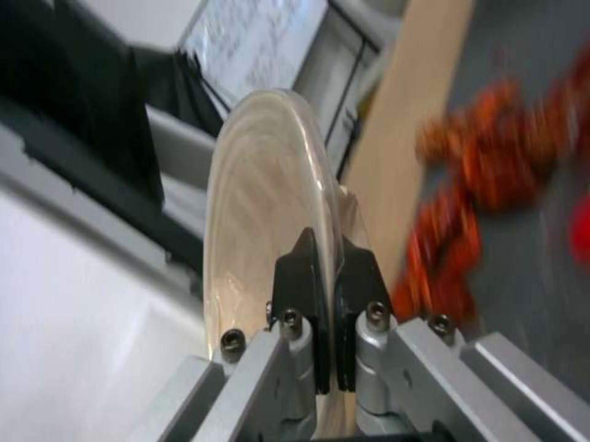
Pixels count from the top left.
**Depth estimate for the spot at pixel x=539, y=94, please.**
Approx. 0.175 m.

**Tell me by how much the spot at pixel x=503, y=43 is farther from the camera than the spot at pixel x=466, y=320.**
Approx. 0.042 m.

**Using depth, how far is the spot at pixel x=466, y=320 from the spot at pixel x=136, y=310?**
Approx. 0.428 m.

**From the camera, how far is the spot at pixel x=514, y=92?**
Approx. 0.194 m.

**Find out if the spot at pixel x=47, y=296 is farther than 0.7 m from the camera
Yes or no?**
No.

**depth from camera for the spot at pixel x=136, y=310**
Approx. 0.440 m.

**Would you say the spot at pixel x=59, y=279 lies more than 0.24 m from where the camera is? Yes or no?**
Yes.

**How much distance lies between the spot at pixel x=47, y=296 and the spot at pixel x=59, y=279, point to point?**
Approx. 0.022 m.

